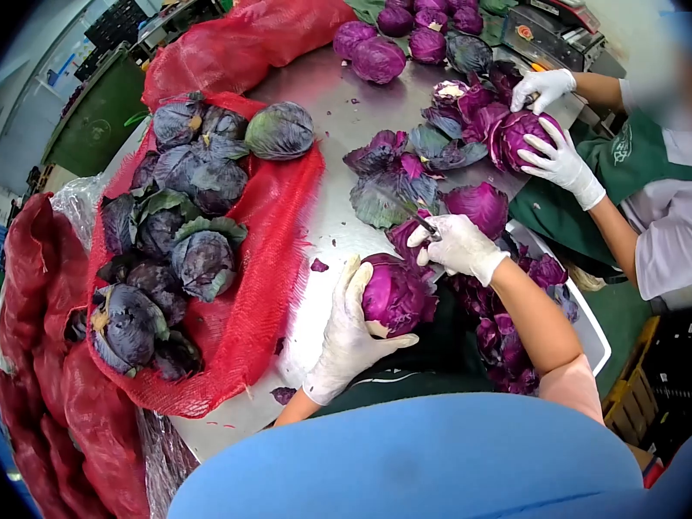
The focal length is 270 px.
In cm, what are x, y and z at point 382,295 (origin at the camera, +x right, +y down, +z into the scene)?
(4.6, 4.6, 33.8)

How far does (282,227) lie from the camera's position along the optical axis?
47.6cm

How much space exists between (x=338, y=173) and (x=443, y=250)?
298 mm

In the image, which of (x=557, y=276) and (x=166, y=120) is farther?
(x=557, y=276)

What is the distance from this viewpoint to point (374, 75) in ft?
1.720

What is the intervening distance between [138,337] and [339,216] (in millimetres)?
440

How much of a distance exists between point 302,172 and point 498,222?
39.1 centimetres

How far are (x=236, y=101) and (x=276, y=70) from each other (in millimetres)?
316

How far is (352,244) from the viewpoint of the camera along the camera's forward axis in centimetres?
49.4

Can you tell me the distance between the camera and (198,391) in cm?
38.6

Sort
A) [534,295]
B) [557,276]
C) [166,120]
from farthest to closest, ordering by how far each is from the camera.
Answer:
[557,276]
[166,120]
[534,295]

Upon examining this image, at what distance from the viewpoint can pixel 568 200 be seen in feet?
1.431

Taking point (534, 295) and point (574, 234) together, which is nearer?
point (534, 295)

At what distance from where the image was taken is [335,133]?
56.2cm

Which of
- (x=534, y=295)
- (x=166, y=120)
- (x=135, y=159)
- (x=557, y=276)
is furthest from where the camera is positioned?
(x=557, y=276)

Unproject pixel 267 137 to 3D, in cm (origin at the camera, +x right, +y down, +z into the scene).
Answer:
(-15.5, -23.7, 46.2)

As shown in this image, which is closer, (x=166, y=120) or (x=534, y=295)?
(x=534, y=295)

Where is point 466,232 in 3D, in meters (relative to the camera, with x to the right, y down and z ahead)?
(0.154, -0.034, 0.316)

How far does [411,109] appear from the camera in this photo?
1.712 feet

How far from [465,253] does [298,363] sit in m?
0.346

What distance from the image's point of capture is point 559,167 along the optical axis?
1.114ft

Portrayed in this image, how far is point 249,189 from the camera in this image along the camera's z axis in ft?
1.688

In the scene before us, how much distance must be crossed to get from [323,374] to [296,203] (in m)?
0.304
